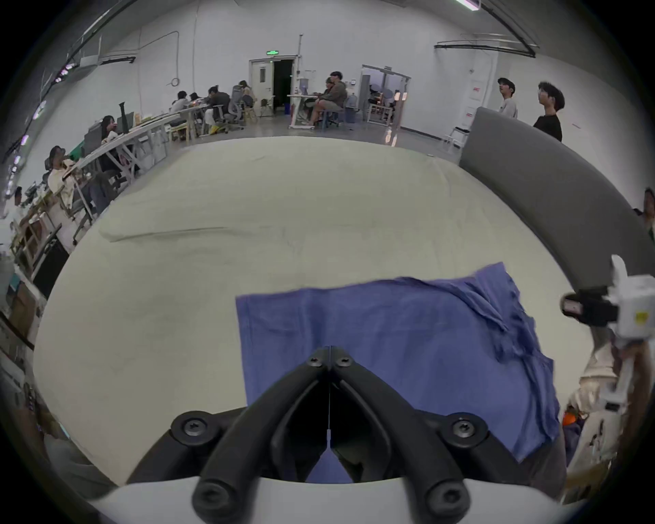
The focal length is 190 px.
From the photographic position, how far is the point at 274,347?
0.234 m

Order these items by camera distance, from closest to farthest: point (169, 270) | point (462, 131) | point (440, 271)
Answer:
point (169, 270), point (440, 271), point (462, 131)

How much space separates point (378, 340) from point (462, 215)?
548mm

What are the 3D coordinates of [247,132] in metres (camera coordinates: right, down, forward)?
(-1.668, -2.696, 3.227)

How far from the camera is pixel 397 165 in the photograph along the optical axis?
0.784 metres

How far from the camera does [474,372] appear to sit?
0.213m

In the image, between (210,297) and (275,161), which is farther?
(275,161)

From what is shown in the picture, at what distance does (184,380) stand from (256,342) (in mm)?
121

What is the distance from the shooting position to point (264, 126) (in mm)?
3685

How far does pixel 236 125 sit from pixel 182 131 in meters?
1.346

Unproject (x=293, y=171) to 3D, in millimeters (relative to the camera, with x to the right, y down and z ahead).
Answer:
(-117, -307, 603)

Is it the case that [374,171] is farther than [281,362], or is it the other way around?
[374,171]

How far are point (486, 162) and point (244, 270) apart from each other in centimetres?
142.9

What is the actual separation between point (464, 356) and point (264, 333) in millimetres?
306

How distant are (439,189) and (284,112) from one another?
273.85 inches

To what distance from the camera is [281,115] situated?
498.1 centimetres

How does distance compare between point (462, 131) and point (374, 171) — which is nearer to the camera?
point (374, 171)

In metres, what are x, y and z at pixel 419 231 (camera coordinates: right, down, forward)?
(0.225, -0.077, 0.440)

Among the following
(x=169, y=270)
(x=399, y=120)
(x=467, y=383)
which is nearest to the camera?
(x=467, y=383)

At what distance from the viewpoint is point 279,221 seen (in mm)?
408

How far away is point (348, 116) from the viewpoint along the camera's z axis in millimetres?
4562

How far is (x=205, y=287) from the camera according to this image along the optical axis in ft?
0.918

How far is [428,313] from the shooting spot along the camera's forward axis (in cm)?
28.7
